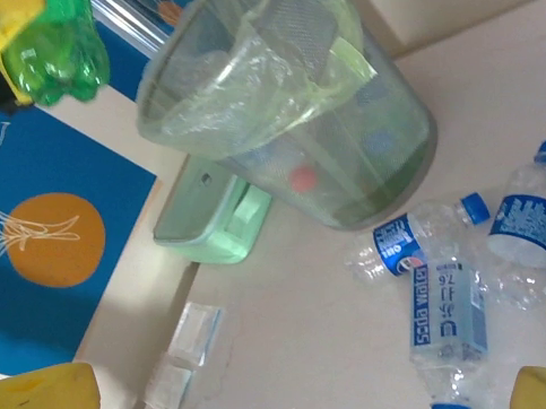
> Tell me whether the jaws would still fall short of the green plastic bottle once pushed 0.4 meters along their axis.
No
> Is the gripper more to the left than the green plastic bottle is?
No
